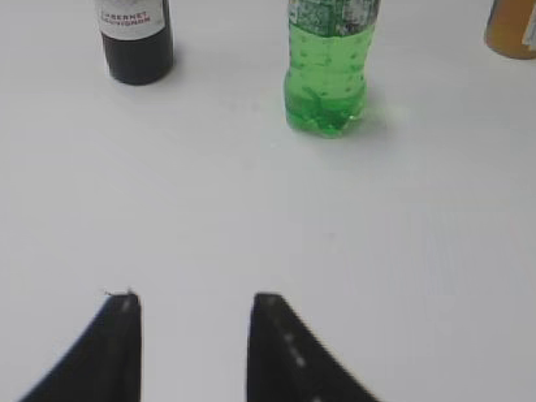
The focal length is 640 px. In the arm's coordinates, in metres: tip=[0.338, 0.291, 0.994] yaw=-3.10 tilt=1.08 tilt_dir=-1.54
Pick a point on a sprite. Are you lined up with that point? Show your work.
Sprite: at (333, 3)
Where the gripper would land if it went straight down: below the picture
Error right in the picture ≈ 0.092 m
Error up in the picture ≈ 0.290 m
Picture right, in the arm's axes = (cos(yaw), sin(yaw)) = (cos(-3.10), sin(-3.10)) = (-0.999, -0.042)
Picture up, in the arm's axes = (-sin(yaw), cos(yaw)) = (0.042, -0.999)
Move = error right * picture right + error up * picture up = 0.092 * (-0.999, -0.042) + 0.290 * (0.042, -0.999) = (-0.080, -0.294) m
Target = tip + move = (0.338, 0.291) + (-0.080, -0.294) = (0.258, -0.003) m
Length of the move = sqrt((-0.080)^2 + (-0.294)^2) = 0.305 m
Lined up (within 0.02 m)? 0.305 >= 0.02, so no
